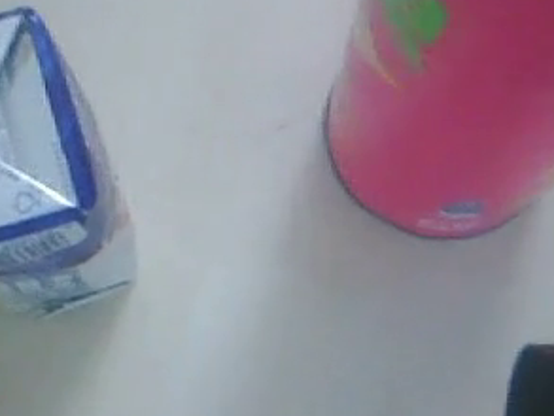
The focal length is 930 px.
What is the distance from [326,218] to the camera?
28.0 cm

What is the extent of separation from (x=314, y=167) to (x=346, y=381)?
2.52 inches

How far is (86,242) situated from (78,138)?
25 millimetres

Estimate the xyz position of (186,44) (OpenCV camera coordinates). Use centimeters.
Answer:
(-2.8, -5.1, 29.2)

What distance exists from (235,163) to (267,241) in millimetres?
26

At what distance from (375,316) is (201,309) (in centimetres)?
5.1

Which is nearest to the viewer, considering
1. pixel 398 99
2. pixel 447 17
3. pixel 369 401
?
pixel 447 17

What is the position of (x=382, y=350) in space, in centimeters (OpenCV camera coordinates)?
(3.0, 4.1, 27.2)

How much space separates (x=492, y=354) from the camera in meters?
0.272

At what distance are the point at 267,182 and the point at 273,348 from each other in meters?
0.050

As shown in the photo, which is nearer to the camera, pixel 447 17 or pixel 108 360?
pixel 447 17

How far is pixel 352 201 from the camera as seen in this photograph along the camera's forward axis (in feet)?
0.923

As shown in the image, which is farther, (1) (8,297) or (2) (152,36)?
(2) (152,36)

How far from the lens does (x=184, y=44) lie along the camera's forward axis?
0.292 metres

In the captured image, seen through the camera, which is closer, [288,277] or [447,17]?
[447,17]

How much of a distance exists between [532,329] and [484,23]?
15.1cm

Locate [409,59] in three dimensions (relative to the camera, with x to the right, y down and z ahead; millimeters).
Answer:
(24, -27, 175)

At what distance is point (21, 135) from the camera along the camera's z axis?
18.1 cm

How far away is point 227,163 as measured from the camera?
0.284 meters

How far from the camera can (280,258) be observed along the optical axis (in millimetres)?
277

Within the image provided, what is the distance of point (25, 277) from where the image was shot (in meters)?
0.211

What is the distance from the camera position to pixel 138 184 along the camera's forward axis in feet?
0.925

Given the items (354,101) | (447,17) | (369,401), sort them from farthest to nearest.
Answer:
(369,401) → (354,101) → (447,17)
